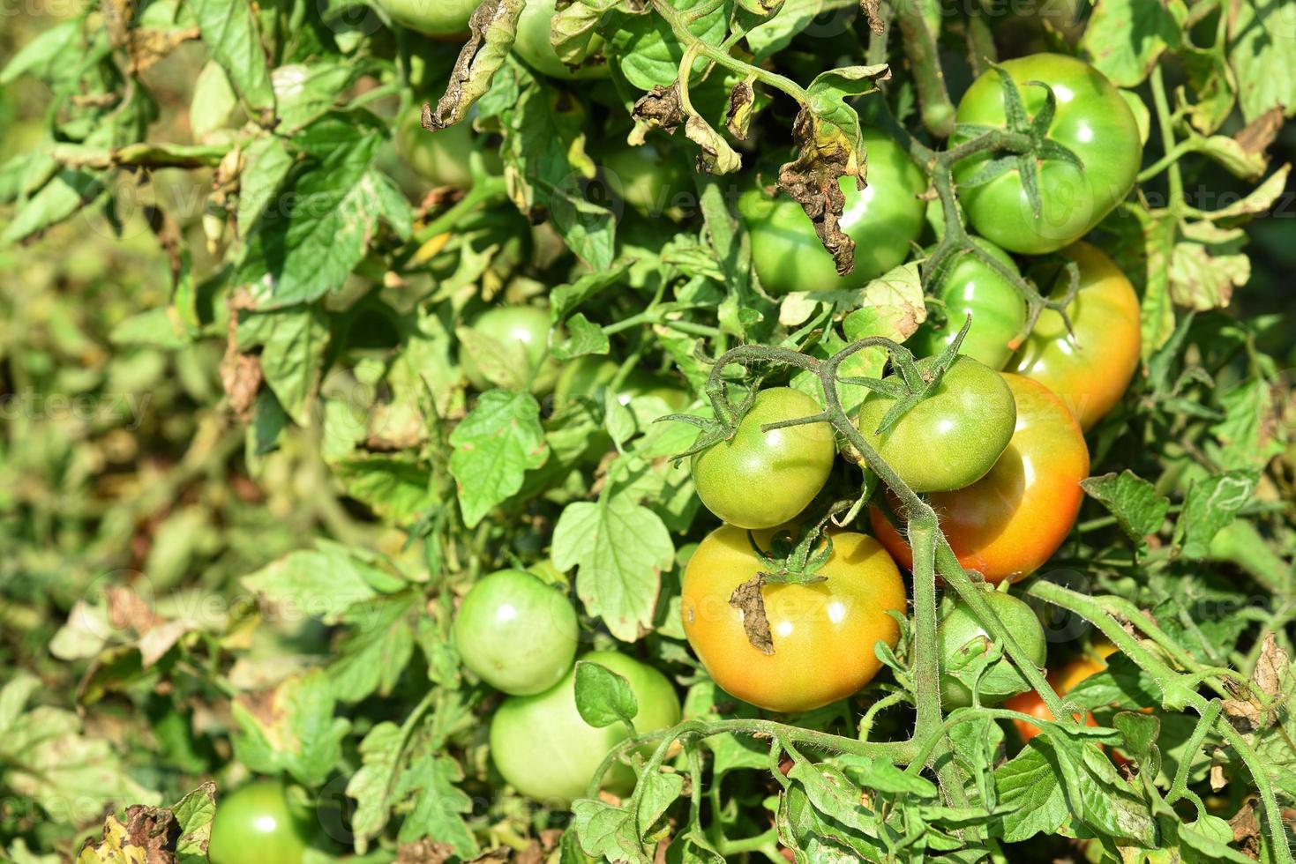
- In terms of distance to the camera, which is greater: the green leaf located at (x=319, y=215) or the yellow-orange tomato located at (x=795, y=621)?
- the green leaf
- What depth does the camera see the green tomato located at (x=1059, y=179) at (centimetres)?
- ~56.9 centimetres
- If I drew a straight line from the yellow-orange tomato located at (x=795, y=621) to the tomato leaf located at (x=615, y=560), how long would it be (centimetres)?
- ~7.5 centimetres
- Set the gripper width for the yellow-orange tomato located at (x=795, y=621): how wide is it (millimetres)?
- ~72 millimetres
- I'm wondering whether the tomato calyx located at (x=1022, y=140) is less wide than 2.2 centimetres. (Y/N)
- N
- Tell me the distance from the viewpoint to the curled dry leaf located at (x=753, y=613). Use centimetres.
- ~54.3 centimetres
